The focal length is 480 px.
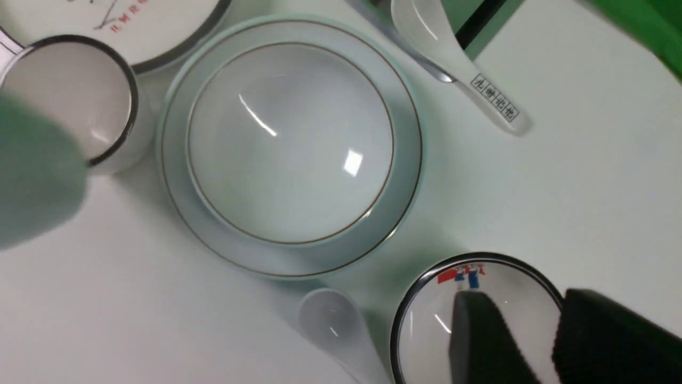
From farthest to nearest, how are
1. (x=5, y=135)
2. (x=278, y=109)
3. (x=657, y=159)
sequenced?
(x=657, y=159) > (x=278, y=109) > (x=5, y=135)

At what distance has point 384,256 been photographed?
34.0cm

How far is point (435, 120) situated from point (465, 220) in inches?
2.99

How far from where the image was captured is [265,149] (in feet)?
1.03

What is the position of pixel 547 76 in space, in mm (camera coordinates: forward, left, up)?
(361, -146, 92)

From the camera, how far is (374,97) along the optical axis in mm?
304

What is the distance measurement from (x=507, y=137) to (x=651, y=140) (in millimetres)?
109

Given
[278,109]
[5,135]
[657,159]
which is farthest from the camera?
[657,159]

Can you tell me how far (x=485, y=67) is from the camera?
0.36m

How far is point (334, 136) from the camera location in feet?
1.04

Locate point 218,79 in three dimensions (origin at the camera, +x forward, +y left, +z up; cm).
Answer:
(29.7, 8.1, 7.4)

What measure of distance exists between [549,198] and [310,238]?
0.18 m

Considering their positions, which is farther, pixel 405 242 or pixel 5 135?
pixel 405 242

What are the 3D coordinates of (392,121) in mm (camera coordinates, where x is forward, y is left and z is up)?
(299, -26, 49)

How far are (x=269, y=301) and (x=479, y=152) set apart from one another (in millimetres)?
183

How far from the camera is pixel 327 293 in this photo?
13.16 inches

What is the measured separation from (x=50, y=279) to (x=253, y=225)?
0.15 metres

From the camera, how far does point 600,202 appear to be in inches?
13.91

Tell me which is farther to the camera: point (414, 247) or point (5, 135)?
point (414, 247)

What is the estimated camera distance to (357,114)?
1.018 ft

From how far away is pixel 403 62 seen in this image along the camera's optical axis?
0.35m

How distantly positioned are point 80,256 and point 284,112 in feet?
0.55

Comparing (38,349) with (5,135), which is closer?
(5,135)
